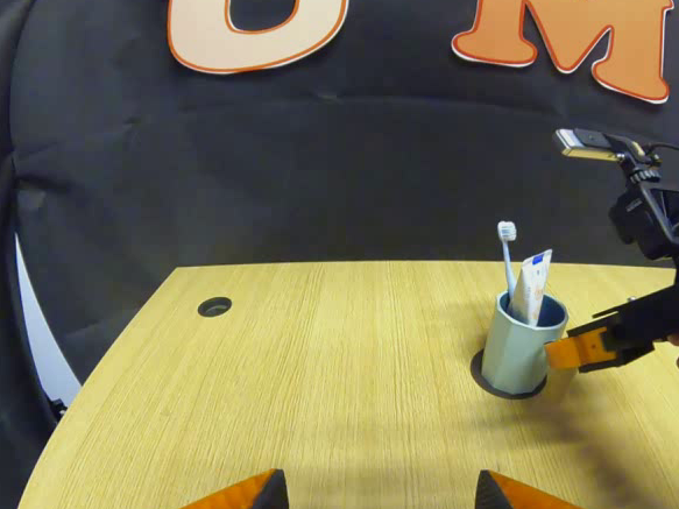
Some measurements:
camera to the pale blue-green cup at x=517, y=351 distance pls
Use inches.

I'd say 13.0 in.

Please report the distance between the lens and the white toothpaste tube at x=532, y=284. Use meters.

Around 0.315 m.

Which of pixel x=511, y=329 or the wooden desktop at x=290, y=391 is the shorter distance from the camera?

Pixel x=511, y=329 is closest.

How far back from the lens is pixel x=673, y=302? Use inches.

Around 6.5 in.

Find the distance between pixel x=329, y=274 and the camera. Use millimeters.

The camera is 631 mm from pixel x=329, y=274.

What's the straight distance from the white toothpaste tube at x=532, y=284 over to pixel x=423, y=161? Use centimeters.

roughly 31.1 cm

